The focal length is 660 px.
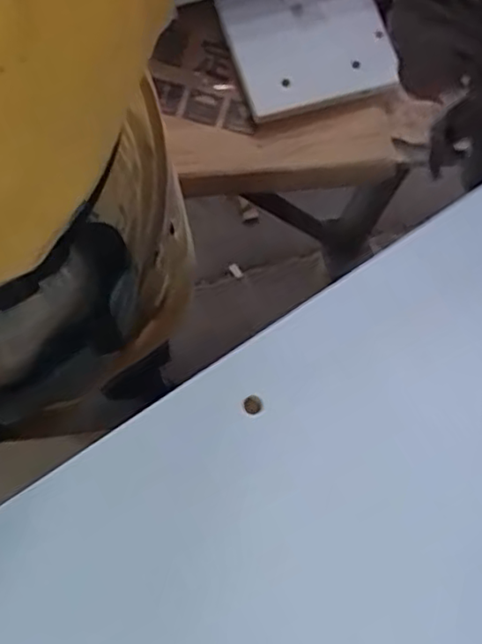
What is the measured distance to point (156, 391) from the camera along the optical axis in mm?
1235

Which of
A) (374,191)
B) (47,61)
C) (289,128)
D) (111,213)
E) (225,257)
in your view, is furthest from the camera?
(225,257)

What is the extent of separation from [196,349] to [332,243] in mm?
375

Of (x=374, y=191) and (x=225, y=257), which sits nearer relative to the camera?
(x=374, y=191)

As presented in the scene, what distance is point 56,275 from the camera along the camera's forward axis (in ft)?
1.422

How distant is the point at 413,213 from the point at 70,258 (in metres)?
1.009

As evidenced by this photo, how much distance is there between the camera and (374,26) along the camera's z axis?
2.592 feet

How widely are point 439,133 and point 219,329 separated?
2.815 feet

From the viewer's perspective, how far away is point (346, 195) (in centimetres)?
107.7

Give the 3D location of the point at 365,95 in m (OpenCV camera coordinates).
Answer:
(0.142, -0.259, 0.784)

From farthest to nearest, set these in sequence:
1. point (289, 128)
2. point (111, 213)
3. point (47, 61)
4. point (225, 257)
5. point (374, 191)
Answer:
point (225, 257), point (374, 191), point (289, 128), point (111, 213), point (47, 61)

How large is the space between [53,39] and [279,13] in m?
0.629

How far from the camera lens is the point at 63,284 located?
1.437 feet

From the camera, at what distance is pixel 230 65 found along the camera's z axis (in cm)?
79.6

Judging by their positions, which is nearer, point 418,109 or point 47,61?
point 47,61

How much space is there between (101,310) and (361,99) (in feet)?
1.386

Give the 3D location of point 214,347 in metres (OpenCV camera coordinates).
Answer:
(-0.054, 0.051, 1.333)

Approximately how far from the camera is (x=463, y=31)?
0.451 m

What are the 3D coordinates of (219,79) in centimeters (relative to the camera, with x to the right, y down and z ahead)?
(-2.6, -28.7, 80.4)

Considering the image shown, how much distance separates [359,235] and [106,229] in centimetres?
71.6

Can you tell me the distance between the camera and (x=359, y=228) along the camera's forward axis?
1094 millimetres

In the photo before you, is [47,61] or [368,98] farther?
[368,98]

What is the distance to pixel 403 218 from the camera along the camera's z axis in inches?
52.96
